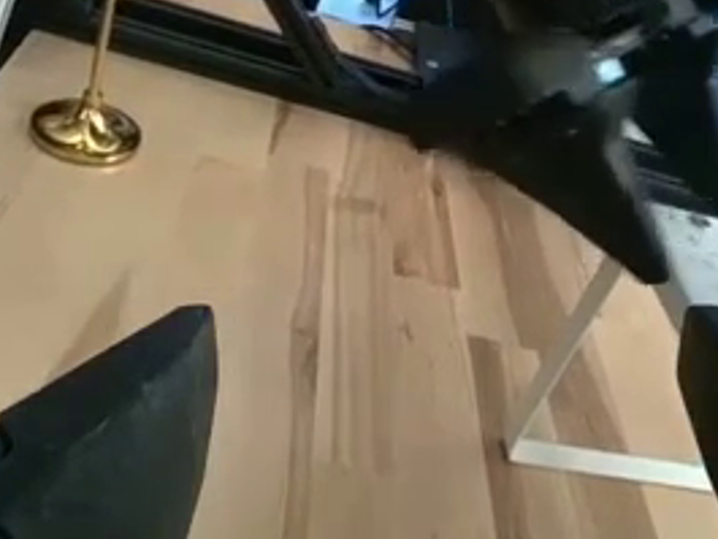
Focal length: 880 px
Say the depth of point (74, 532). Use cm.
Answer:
About 6.9 centimetres
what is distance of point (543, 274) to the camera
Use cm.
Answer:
About 59.3 centimetres
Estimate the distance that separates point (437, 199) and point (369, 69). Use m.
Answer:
About 0.158 metres
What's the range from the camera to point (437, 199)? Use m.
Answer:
About 0.625 metres
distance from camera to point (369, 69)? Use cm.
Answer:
About 72.0 centimetres
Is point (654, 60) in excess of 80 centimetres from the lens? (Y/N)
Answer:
N
